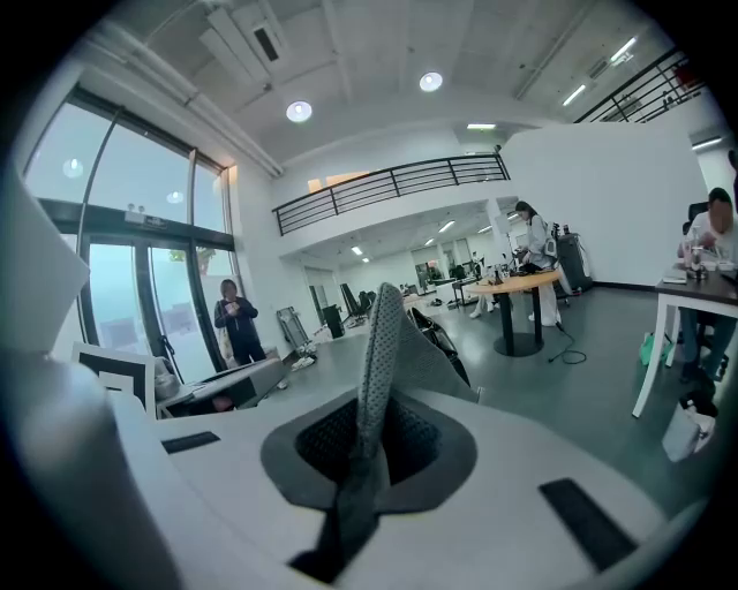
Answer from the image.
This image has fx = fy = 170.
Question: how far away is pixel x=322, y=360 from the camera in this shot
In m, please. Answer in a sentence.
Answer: Pixel x=322, y=360 sits about 3.09 m away.

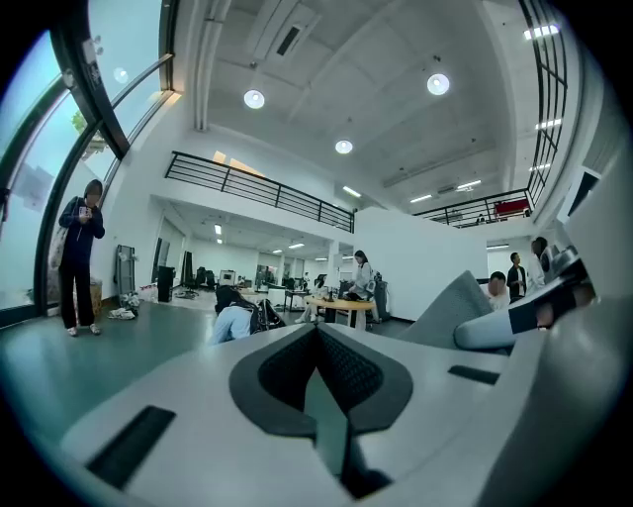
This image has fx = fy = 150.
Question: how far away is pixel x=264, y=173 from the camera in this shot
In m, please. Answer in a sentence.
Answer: Pixel x=264, y=173 sits about 3.94 m away.

